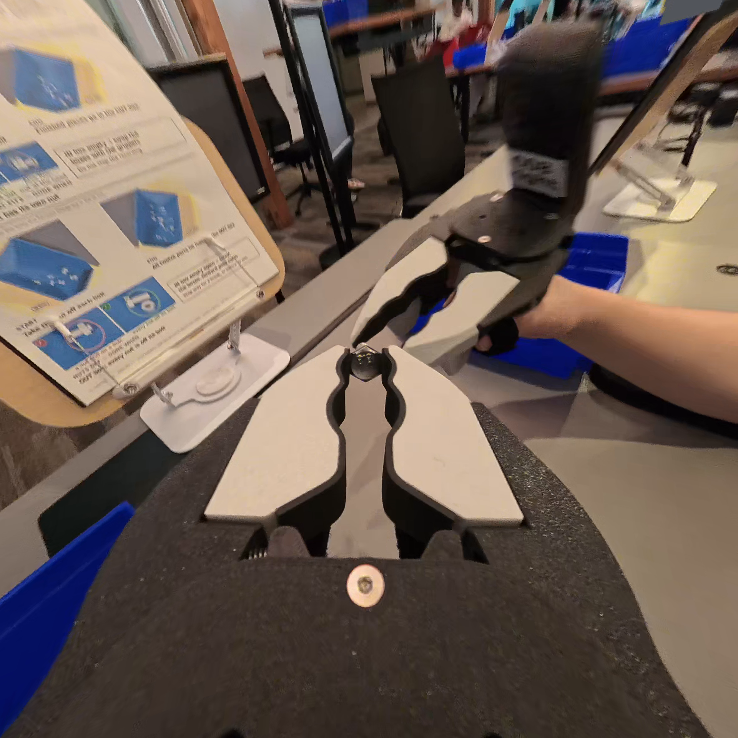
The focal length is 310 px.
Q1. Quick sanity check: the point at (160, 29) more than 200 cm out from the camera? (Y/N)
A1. Y.

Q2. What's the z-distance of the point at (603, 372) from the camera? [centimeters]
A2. Somewhere near 38.7 cm.

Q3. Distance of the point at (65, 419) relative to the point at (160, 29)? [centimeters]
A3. I'd say 495.3 cm.

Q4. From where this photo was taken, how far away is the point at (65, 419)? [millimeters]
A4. The depth is 315 mm.

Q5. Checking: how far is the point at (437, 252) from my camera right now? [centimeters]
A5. The point at (437, 252) sits about 20.7 cm away.

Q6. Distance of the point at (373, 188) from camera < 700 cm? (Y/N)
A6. Y.

